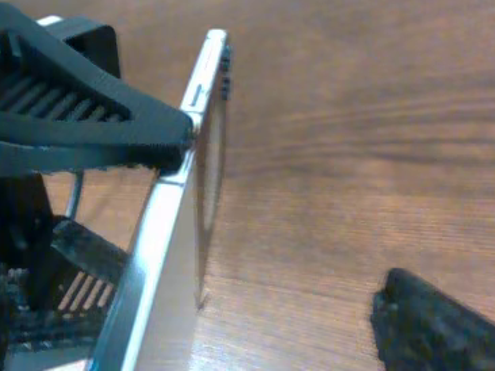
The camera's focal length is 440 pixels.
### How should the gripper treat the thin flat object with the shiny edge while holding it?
Grip gently, avoid bending it

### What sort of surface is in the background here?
Brown surface with wood grain

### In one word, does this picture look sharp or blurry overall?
Blurry

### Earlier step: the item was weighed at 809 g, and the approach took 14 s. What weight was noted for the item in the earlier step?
809 g

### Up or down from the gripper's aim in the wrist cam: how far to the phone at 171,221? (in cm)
up by 1.5 cm

